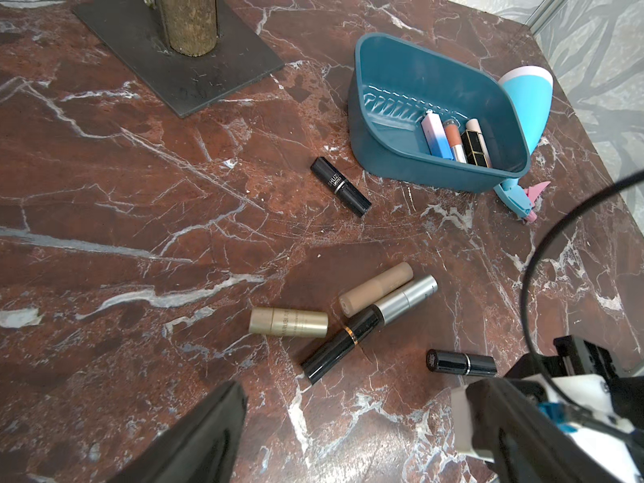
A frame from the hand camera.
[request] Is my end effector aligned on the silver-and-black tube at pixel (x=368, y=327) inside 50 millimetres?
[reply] No
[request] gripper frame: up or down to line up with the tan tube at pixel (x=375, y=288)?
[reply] Down
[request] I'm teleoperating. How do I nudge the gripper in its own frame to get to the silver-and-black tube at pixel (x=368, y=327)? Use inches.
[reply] Right by 0.2 inches; down by 3.6 inches; forward by 5.0 inches
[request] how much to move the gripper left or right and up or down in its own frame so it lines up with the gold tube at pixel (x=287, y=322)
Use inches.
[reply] Left by 2.4 inches; down by 2.8 inches
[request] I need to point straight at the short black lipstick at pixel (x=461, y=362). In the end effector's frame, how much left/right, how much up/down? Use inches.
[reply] Right by 3.9 inches; down by 5.4 inches
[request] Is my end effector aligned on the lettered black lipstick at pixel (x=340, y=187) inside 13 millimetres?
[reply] No
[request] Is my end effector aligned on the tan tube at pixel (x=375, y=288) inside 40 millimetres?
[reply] No
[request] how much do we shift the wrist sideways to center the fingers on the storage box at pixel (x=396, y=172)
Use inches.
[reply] Right by 1.6 inches
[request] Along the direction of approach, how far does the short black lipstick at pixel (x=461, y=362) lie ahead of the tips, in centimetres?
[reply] Around 12.8 centimetres
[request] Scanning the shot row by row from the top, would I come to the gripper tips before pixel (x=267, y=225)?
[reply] No
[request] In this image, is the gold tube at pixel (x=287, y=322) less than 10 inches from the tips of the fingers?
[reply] Yes
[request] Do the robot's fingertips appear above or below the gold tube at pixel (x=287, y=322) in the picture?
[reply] Below
